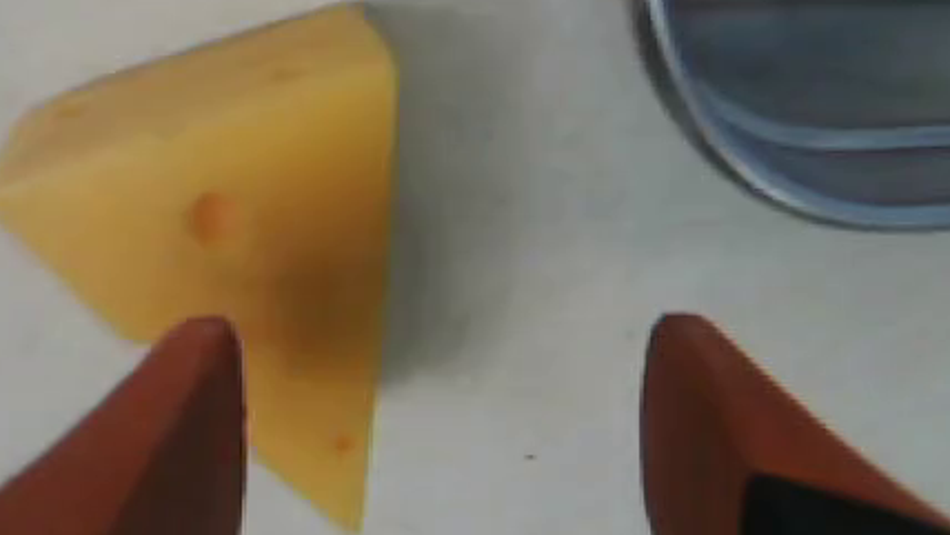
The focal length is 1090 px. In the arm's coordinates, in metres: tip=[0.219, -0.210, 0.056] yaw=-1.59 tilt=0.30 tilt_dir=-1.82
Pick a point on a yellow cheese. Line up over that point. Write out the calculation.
Yellow cheese: at (225, 216)
Spot straight below the gripper: (389, 282)
Gap right in the image ~ -0.019 m
Gap up in the image ~ 0.013 m
Image right, in the arm's axes = (cos(yaw), sin(yaw)) = (cos(-1.59), sin(-1.59)) = (-0.019, -1.000)
Image up, in the arm's axes = (-sin(yaw), cos(yaw)) = (1.000, -0.019)
Move = gap right * image right + gap up * image up = -0.019 * (-0.019, -1.000) + 0.013 * (1.000, -0.019) = (0.013, 0.019) m
New position = tip + move = (0.219, -0.210) + (0.013, 0.019) = (0.232, -0.191) m
Length of the move = sqrt(0.013**2 + 0.019**2) = 0.023 m
Lined up to begin with (within 0.02 m)? 0.023 >= 0.02, so no
